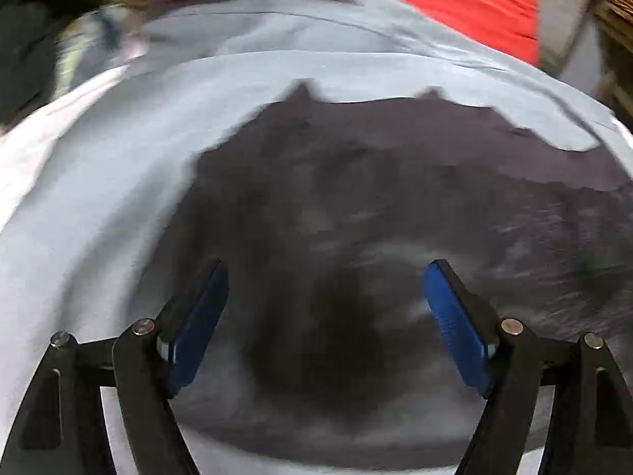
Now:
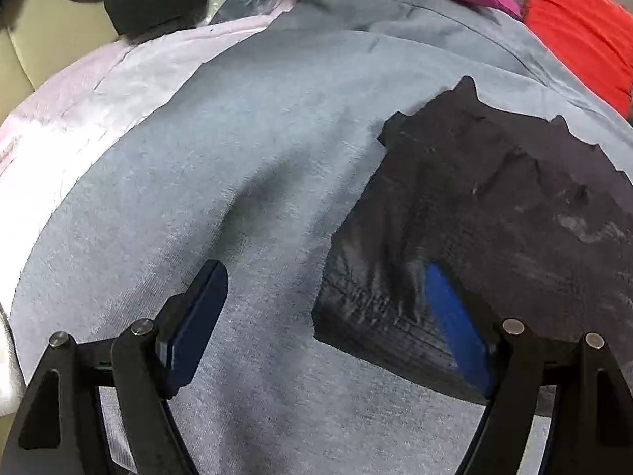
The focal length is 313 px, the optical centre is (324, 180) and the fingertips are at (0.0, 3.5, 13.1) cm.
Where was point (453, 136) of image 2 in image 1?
[264, 157]
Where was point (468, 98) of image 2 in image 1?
[303, 103]
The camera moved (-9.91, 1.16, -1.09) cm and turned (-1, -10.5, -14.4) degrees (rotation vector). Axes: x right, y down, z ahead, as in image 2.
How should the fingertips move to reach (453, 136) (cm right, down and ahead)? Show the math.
In image 1: (264, 157)
Lens distortion: too large to triangulate
Depth ≈ 22.2 cm
Right of the camera ≈ 9.8 cm
Down from the camera ≈ -3.3 cm
From the fingertips = (right, down, depth) - fingertips = (9.8, -3.3, 22.2) - (0.0, 3.5, 13.1) = (9.8, -6.8, 9.1) cm
Would the fingertips close on that exact spot? no
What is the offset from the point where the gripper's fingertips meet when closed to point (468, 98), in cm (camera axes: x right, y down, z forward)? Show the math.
In image 1: (303, 103)
Lens distortion: too large to triangulate
Depth ≈ 29.5 cm
Right of the camera ≈ 15.1 cm
Down from the camera ≈ -8.7 cm
From the fingertips = (right, down, depth) - fingertips = (15.1, -8.7, 29.5) - (0.0, 3.5, 13.1) = (15.1, -12.2, 16.4) cm
Would the fingertips close on that exact spot? no
